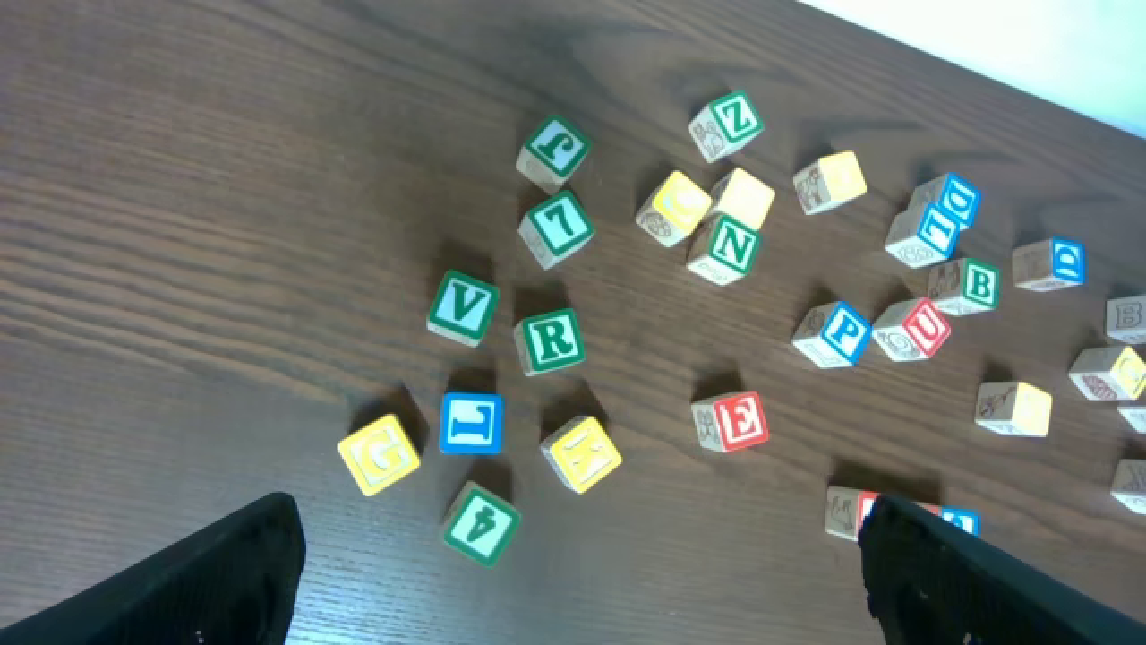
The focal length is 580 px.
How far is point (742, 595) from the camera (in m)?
0.350
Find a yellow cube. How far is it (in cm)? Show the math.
Pixel: (670, 215)
Edges: (654, 235), (694, 185)
Apparent span = sqrt((694 - 654)**2 + (235 - 185)**2) = 64 px
True span ~ 3.8 cm
Distance from the camera = focal length * true span / apparent span = 580 * 3.8 / 64 = 34.4 cm
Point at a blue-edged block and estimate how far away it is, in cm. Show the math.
Pixel: (471, 411)
Edges: (440, 422), (503, 425)
Apparent span = sqrt((503 - 440)**2 + (425 - 422)**2) = 63 px
True span ~ 3.1 cm
Distance from the camera = focal length * true span / apparent span = 580 * 3.1 / 63 = 28.5 cm
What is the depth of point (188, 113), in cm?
31.2
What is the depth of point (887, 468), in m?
0.389
